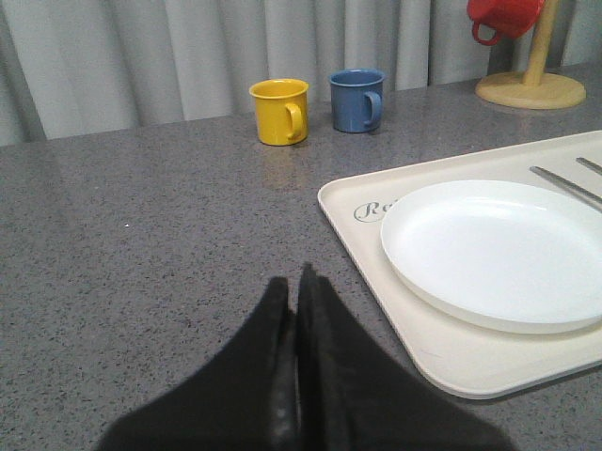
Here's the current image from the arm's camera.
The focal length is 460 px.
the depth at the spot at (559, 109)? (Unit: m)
Looks like 0.646 m.
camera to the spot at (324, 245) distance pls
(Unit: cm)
I'd say 40.6 cm.
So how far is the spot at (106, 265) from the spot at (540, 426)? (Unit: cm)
They're about 34.0 cm apart.
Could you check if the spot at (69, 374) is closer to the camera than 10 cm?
No
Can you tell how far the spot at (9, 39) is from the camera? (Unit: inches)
About 24.5 in.
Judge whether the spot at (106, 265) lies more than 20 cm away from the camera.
Yes
